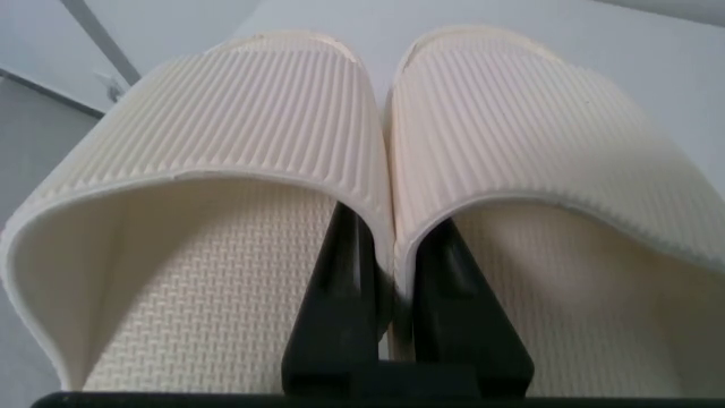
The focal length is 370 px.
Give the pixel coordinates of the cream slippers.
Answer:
(261, 147)

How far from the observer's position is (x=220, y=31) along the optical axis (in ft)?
1.450

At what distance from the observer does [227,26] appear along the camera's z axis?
1.428 feet
